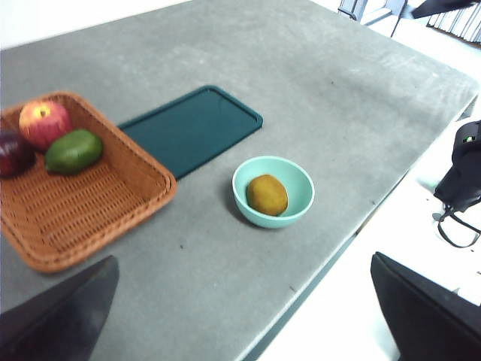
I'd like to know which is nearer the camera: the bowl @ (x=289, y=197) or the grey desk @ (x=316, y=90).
The bowl

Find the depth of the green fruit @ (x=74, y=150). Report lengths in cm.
49 centimeters

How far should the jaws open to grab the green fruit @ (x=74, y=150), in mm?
55 millimeters

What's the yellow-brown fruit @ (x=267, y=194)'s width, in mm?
66 millimeters

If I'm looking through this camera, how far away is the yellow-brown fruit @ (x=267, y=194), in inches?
20 inches

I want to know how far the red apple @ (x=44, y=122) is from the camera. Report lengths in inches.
19 inches

